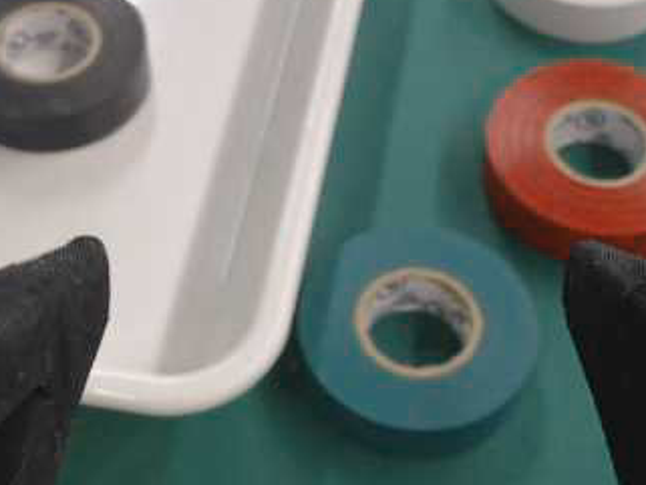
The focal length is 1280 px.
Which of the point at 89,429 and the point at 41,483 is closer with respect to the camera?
the point at 41,483

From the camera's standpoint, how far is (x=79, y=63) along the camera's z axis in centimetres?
42.0

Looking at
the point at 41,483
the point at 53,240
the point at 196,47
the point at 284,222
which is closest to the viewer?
the point at 41,483

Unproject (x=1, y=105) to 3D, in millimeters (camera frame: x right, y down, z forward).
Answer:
(-102, -43, 406)

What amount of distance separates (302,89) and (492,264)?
0.272 ft

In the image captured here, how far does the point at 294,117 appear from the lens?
1.314 ft

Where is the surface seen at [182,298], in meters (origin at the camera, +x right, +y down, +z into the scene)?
(-0.043, 0.017, 0.395)

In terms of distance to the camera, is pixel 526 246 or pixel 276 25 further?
pixel 276 25

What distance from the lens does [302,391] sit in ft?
1.231

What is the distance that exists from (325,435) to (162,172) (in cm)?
10.9

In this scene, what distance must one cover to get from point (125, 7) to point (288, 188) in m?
0.106

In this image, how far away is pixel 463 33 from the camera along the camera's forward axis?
0.464 meters

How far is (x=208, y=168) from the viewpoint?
425 millimetres

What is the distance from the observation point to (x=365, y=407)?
1.154ft

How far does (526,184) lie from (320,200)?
0.067 metres

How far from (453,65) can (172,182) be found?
111mm

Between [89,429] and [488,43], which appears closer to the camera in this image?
[89,429]

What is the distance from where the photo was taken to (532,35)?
0.464 m

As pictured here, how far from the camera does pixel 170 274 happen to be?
39.9 cm

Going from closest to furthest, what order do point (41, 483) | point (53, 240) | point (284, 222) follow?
point (41, 483) < point (284, 222) < point (53, 240)

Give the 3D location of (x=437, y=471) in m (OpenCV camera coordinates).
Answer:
(0.032, 0.065, 0.363)

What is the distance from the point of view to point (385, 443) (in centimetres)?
35.8

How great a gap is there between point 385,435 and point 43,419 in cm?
21.9
